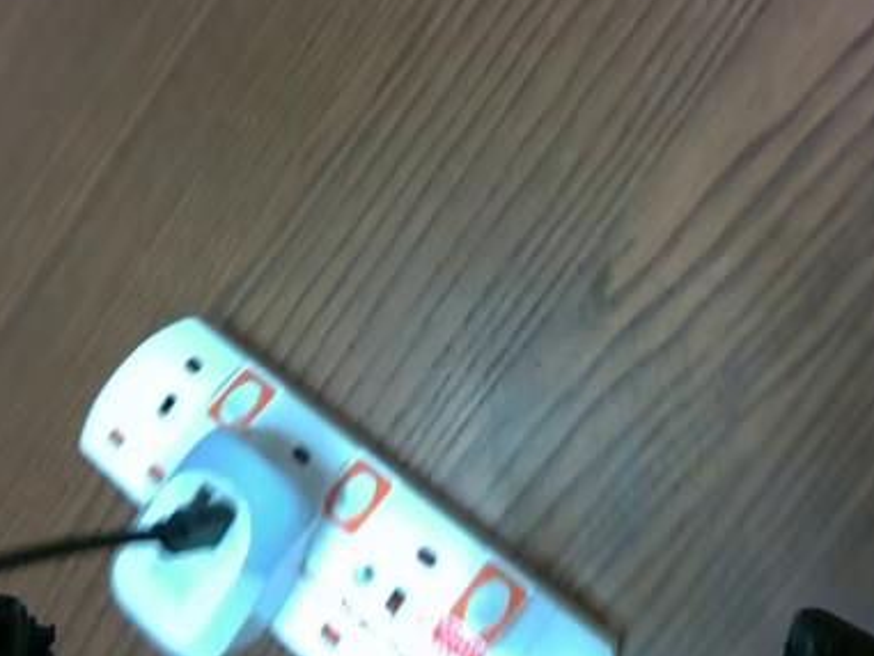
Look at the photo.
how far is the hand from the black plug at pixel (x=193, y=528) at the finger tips ~144mm.
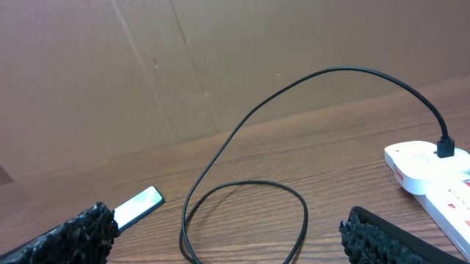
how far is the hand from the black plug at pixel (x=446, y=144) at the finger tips ~299mm.
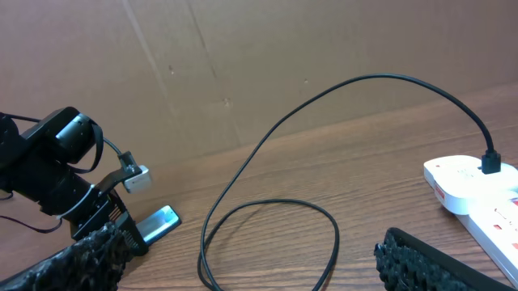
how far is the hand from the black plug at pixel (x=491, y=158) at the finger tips ~299mm.
